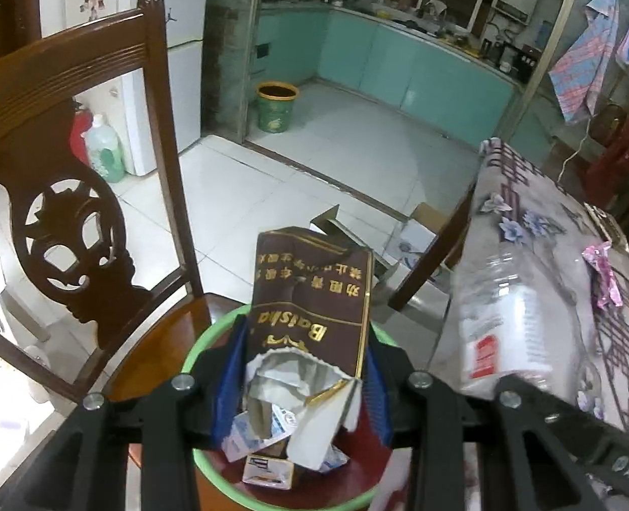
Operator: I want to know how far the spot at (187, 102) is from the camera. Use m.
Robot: 1.336
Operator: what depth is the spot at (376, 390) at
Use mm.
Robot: 83
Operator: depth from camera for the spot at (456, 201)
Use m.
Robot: 1.757
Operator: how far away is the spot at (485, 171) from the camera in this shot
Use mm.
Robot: 540
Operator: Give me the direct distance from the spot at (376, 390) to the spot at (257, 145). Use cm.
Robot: 176.8
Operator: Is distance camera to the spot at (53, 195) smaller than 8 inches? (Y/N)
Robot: N
